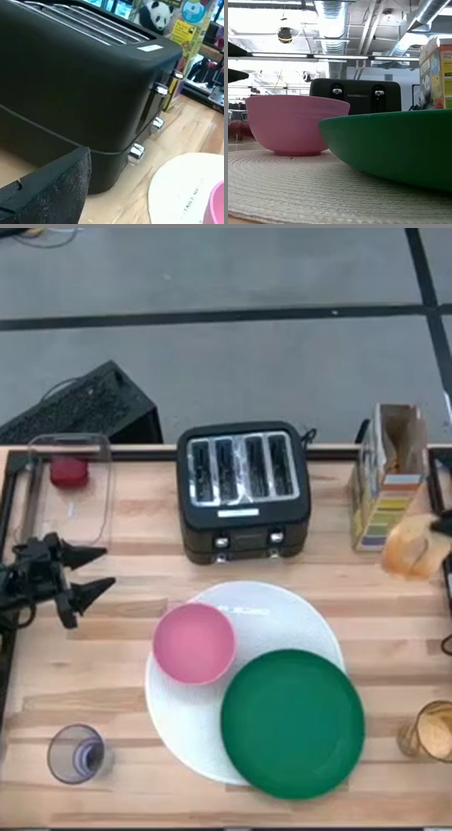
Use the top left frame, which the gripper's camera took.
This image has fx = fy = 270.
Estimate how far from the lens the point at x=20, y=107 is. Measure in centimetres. Roughly 29.6 cm from the viewpoint.
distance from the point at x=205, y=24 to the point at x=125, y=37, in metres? My estimate is 0.219 m.
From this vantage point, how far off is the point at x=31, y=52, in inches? Depth: 10.6 in.
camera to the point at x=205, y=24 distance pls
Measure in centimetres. The point at x=205, y=24 sits about 50.8 cm away.
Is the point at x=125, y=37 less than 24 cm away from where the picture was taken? No
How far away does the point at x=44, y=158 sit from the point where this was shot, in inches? Somewhere near 12.0 in.
